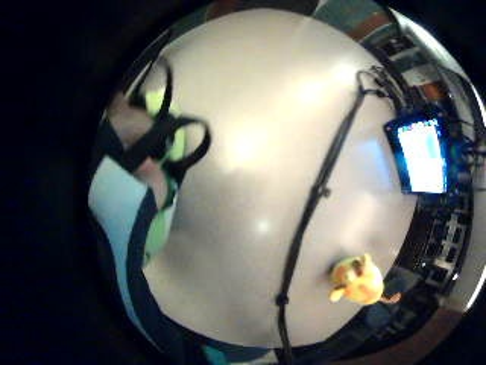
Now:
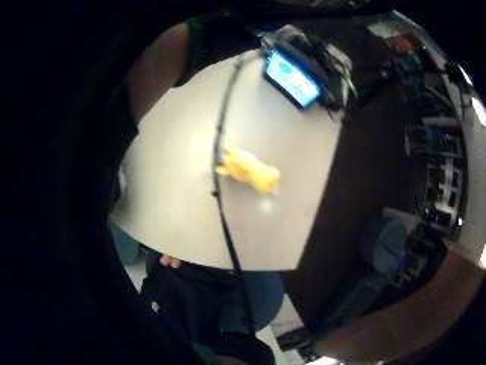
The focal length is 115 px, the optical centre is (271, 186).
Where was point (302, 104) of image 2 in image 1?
[412, 190]
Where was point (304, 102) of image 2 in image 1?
[413, 190]
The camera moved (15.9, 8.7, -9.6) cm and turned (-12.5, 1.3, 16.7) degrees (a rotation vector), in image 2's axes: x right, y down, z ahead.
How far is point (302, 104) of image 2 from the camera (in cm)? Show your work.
Match in image 1: (412, 190)
Lens distortion: too large to triangulate
Depth by eye ≈ 19.9 cm
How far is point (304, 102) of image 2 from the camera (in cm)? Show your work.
Match in image 1: (413, 190)
Lens distortion: too large to triangulate
Depth by eye ≈ 19.6 cm
